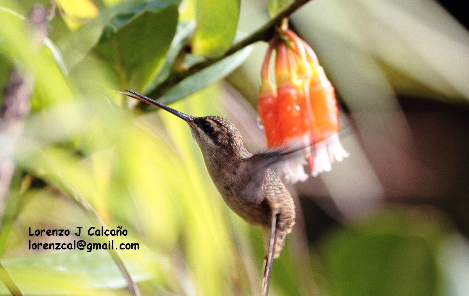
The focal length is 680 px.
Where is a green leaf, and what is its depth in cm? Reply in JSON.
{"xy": [205, 76], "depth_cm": 28.6}
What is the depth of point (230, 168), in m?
0.265
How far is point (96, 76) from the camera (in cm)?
26.6
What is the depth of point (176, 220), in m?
0.367
